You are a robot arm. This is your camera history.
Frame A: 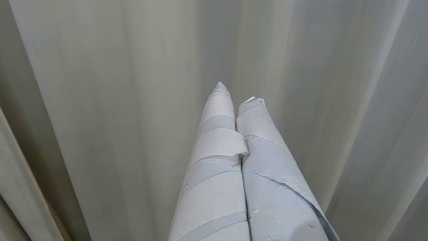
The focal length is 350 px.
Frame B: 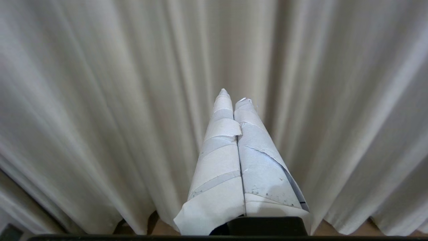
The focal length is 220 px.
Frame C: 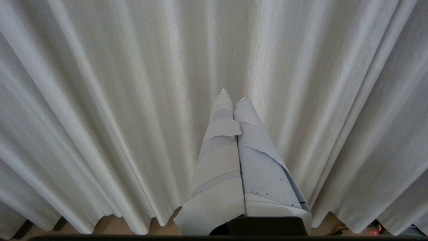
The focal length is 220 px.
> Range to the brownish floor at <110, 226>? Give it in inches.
It's 46.0 in away.
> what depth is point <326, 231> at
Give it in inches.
It's about 43.6 in away.
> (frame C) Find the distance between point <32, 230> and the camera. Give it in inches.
Around 45.1 in.
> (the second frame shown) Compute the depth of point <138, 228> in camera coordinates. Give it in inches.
Roughly 38.2 in.
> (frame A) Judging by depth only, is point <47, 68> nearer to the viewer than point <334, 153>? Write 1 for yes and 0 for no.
1
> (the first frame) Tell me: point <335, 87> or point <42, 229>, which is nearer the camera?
Closer: point <335, 87>
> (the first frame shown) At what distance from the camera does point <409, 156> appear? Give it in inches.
28.2 in.
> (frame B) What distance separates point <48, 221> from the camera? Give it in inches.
It's about 33.1 in away.
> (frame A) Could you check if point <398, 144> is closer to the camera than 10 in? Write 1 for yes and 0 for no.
0
